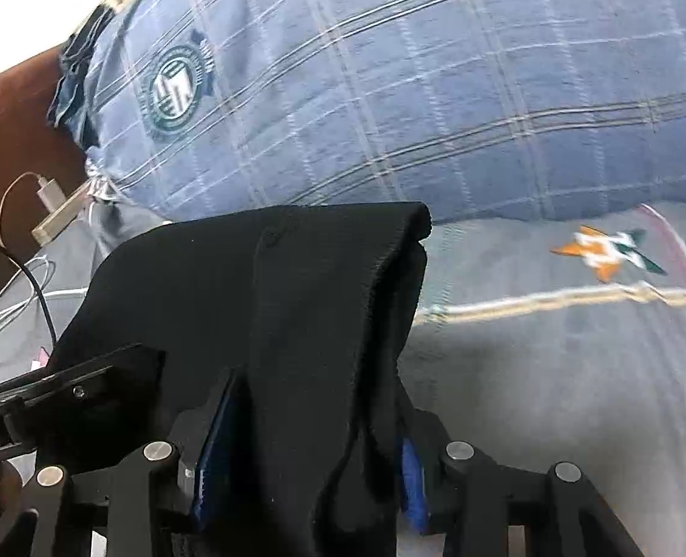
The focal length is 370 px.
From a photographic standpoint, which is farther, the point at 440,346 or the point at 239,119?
the point at 239,119

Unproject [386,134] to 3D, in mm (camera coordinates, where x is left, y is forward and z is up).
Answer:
(-48, 373, 150)

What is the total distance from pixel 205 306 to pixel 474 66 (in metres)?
0.339

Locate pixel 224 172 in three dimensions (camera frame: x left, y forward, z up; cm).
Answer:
(15.0, 44.8, 13.7)

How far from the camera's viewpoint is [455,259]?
0.340 m

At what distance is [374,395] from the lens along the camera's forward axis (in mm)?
96

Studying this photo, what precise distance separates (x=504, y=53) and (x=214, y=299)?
353mm

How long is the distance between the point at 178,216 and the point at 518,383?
1.564 ft

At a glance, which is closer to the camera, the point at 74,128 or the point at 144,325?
the point at 144,325

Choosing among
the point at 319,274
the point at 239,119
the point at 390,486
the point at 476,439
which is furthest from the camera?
the point at 239,119

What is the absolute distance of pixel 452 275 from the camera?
1.061 feet

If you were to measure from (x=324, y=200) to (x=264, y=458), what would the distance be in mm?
360

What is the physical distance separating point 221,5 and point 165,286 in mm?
413

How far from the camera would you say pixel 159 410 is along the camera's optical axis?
133 mm

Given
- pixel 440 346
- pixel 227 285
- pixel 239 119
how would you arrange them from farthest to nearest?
pixel 239 119
pixel 440 346
pixel 227 285

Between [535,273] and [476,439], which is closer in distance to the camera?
[476,439]

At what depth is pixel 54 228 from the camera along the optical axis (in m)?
0.498

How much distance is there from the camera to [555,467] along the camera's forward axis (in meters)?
0.067

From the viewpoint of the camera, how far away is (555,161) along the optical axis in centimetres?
33.0

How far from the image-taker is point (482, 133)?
1.117ft

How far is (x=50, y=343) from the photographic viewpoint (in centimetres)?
33.7

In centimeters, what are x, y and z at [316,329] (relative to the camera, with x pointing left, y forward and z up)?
(0.8, 10.9, -1.5)

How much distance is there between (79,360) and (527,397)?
263 mm
